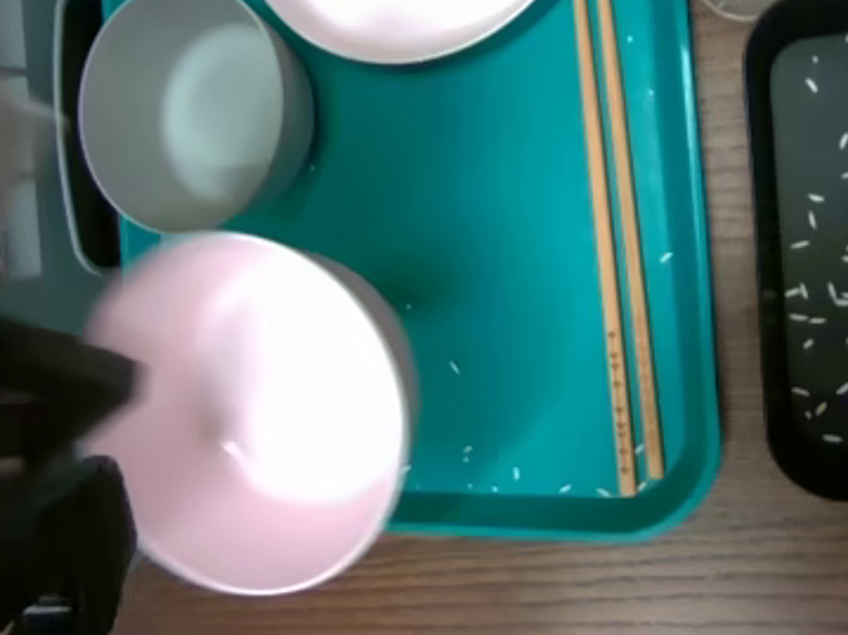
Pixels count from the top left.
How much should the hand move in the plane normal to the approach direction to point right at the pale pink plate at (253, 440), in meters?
0.090 m left and 0.123 m down
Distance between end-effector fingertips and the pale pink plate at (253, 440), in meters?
0.217 m
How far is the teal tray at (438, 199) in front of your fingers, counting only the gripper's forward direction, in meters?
0.262 m
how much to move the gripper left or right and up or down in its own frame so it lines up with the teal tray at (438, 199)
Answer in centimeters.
2.7 cm left and 7.0 cm down
